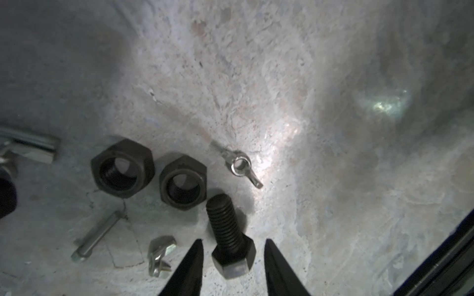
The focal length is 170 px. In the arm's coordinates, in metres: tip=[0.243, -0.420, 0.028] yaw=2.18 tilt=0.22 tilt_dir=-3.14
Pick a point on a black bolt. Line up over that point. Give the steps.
Black bolt: at (229, 238)
Where the gripper would land: (234, 240)
Offset right in the picture ≈ -0.002 m
Offset up in the picture ≈ 0.002 m
Picture right, in the arm's axes = (cos(yaw), sin(yaw)) = (cos(2.18), sin(2.18)) = (-0.572, 0.820)
Picture up, in the arm's axes = (-sin(yaw), cos(yaw)) = (-0.820, -0.572)
Move = offset right × picture right + offset up × picture up = -0.002 × (-0.572, 0.820) + 0.002 × (-0.820, -0.572) = (0.000, -0.003) m
Target = tip + move = (0.243, -0.420) + (0.000, -0.003) = (0.243, -0.423) m
Length of the move = √(0.000² + (-0.003)²) = 0.003 m
Lined up to begin with (within 0.02 m)? 0.003 < 0.02, so yes
